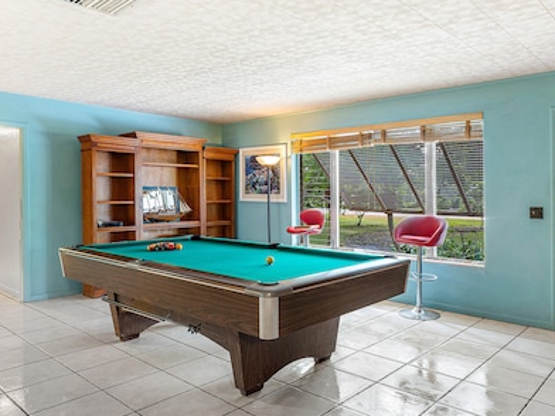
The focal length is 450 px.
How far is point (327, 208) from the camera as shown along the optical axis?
6297 millimetres

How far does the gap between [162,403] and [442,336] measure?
255 centimetres

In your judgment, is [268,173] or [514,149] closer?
[514,149]

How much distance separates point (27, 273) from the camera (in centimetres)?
569

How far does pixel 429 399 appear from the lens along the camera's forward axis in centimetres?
283

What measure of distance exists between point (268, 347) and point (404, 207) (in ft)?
10.4

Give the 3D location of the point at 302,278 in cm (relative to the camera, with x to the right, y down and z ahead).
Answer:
(14, 39, 255)

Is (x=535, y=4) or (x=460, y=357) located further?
(x=460, y=357)

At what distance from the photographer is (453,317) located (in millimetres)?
4714

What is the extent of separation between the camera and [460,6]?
2796 millimetres

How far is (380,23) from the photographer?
3090 millimetres

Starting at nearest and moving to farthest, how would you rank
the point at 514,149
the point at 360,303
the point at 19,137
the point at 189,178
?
the point at 360,303, the point at 514,149, the point at 19,137, the point at 189,178

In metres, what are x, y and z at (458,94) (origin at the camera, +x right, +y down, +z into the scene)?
(1.98, -1.25, 4.83)

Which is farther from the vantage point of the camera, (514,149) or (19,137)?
(19,137)

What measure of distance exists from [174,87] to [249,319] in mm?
3427

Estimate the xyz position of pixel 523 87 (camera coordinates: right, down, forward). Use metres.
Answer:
(2.46, -1.21, 4.37)

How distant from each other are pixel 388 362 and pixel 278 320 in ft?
5.34

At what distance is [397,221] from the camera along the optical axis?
18.7 ft

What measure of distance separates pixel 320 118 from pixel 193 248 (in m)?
2.87

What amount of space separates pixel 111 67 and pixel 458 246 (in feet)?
13.5

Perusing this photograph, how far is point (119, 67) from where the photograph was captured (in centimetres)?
424

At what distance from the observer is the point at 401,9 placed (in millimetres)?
2844

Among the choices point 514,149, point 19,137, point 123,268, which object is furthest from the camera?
point 19,137
